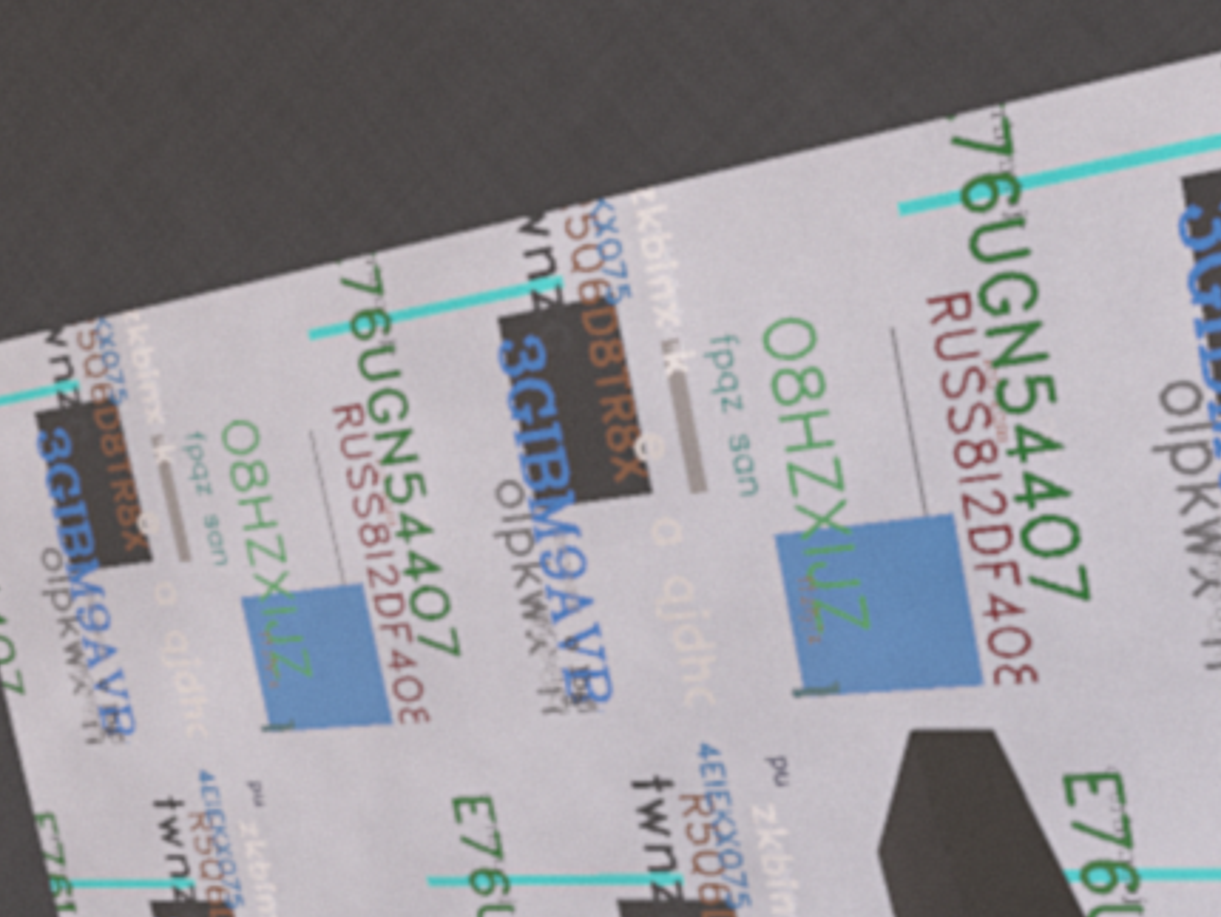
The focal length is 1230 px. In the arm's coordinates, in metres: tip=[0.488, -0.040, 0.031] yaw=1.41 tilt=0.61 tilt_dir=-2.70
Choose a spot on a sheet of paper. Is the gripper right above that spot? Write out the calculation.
Sheet of paper: pixel (665, 648)
Going straight down, the gripper lands at: (722, 508)
Gap right in the picture: about -0.010 m
Gap up in the picture: about -0.028 m
Picture right, in the arm's axes = (cos(yaw), sin(yaw)) = (cos(1.41), sin(1.41)) = (0.160, 0.987)
Picture up, in the arm's axes = (-sin(yaw), cos(yaw)) = (-0.987, 0.160)
Move = gap right * picture right + gap up * picture up = -0.010 * (0.160, 0.987) + (-0.028) * (-0.987, 0.160) = (0.026, -0.014) m
Goal = tip + move = (0.488, -0.040) + (0.026, -0.014) = (0.514, -0.054) m
Distance to move = sqrt(0.026^2 + (-0.014)^2) = 0.030 m
Lined up (within 0.02 m)? 0.030 >= 0.02, so no
